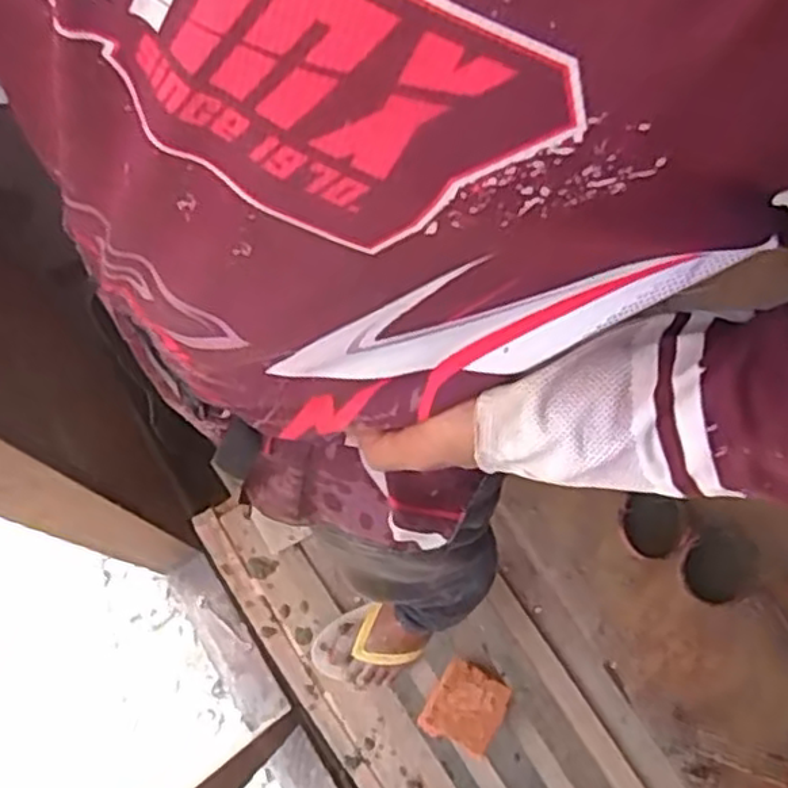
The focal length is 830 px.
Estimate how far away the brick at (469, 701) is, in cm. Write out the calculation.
Endpoints: (486, 668), (449, 740)
Physical size ~ 12.2 cm
Size in pixels = sqrt((486 - 449)**2 + (740 - 668)**2) = 81 px
Depth = focal length * physical size / size in pixels = 830 * 12.2 / 81 = 125.0 cm
